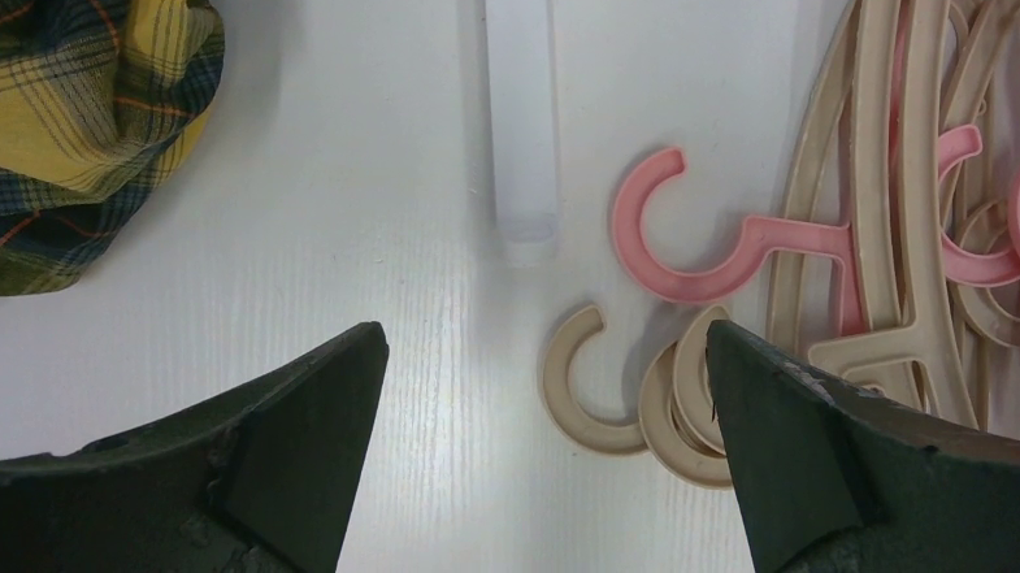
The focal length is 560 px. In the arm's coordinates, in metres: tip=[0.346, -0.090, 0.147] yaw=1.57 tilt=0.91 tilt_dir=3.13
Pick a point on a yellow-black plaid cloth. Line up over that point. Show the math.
Yellow-black plaid cloth: at (108, 43)
Spot straight below the gripper: (542, 307)
Gap right in the image ≈ -0.151 m
Gap up in the image ≈ 0.097 m
Image right, in the arm's axes = (cos(yaw), sin(yaw)) = (cos(1.57), sin(1.57)) = (0.001, 1.000)
Image up, in the arm's axes = (-sin(yaw), cos(yaw)) = (-1.000, 0.001)
Move = gap right * image right + gap up * image up = -0.151 * (0.001, 1.000) + 0.097 * (-1.000, 0.001) = (-0.097, -0.151) m
Goal = tip + move = (0.346, -0.090) + (-0.097, -0.151) = (0.249, -0.241) m
Distance to move = sqrt((-0.097)^2 + (-0.151)^2) = 0.179 m
Lined up to begin with (within 0.02 m)? 0.179 >= 0.02, so no
